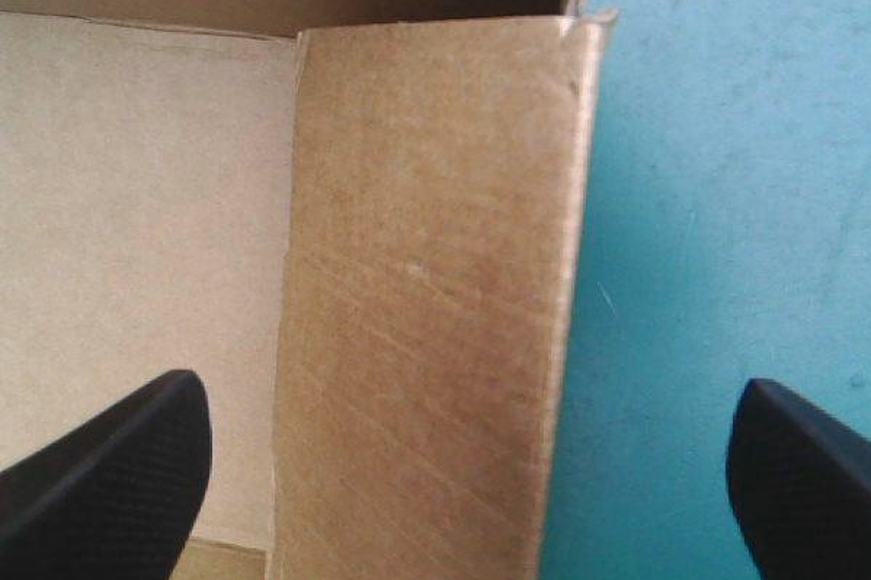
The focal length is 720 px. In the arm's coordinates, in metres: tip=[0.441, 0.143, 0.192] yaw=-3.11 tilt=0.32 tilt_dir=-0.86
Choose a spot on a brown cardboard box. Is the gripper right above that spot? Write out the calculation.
Brown cardboard box: pixel (127, 233)
Where the gripper would land: (537, 301)
Gap right in the image: about -0.142 m
Gap up in the image: about 0.016 m
Image right, in the arm's axes = (cos(yaw), sin(yaw)) = (cos(-3.11), sin(-3.11)) = (-1.000, -0.032)
Image up, in the arm's axes = (-sin(yaw), cos(yaw)) = (0.032, -1.000)
Move = gap right * image right + gap up * image up = -0.142 * (-1.000, -0.032) + 0.016 * (0.032, -1.000) = (0.143, -0.011) m
New position = tip + move = (0.441, 0.143) + (0.143, -0.011) = (0.584, 0.132) m
Length of the move = sqrt(0.143^2 + (-0.011)^2) = 0.143 m
Lined up (within 0.02 m)? 0.143 >= 0.02, so no
